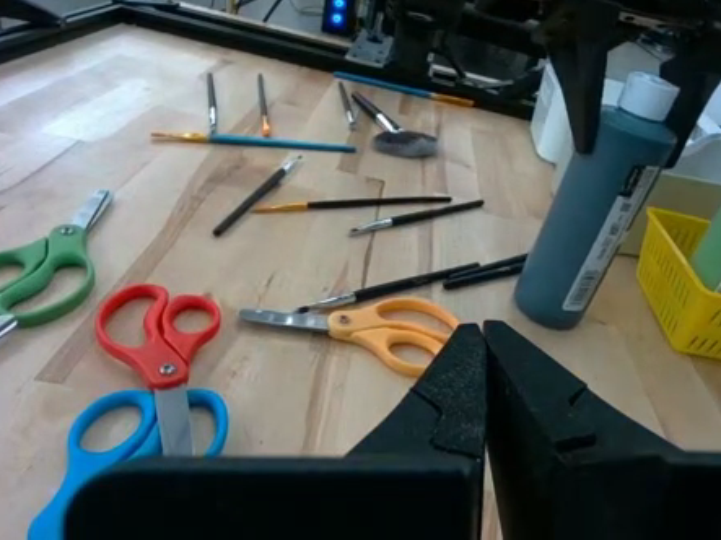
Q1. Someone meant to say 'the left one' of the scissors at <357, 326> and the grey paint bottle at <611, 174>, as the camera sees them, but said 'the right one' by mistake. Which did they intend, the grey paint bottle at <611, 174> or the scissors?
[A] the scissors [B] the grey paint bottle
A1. [A]

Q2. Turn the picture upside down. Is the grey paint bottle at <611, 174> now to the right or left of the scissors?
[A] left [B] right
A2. [A]

